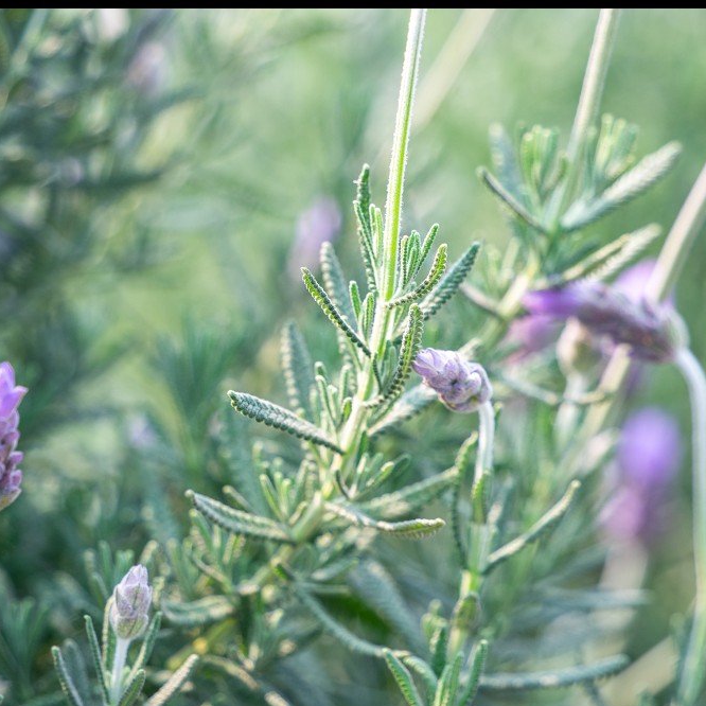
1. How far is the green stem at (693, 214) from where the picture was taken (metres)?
0.324 metres
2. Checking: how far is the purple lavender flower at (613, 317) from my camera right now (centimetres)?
31.4 centimetres
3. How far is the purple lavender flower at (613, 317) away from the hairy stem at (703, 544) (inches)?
2.1 inches
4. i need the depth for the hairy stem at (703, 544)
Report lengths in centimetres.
32.6 centimetres
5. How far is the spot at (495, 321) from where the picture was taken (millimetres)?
327 millimetres
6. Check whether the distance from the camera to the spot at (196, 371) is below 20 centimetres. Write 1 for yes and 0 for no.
0
